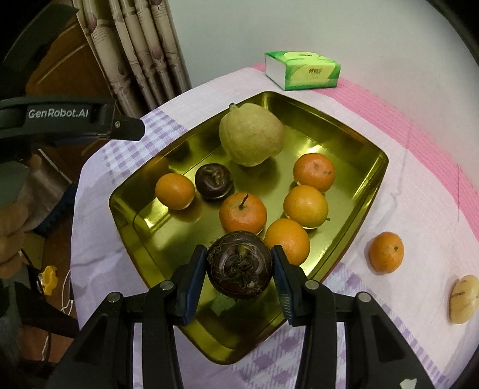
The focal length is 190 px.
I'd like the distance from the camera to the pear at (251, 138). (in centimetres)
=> 16.1 cm.
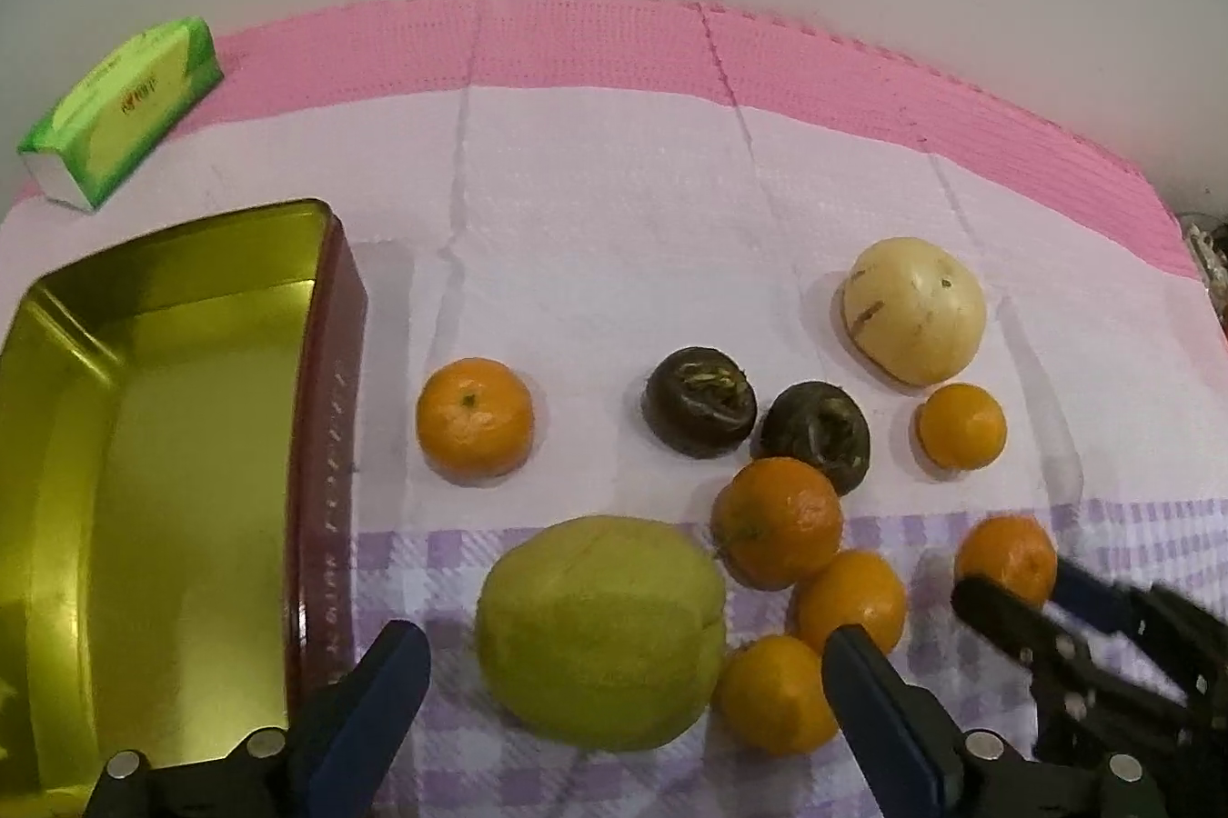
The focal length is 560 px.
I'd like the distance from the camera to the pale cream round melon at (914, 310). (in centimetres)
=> 19.7 cm.
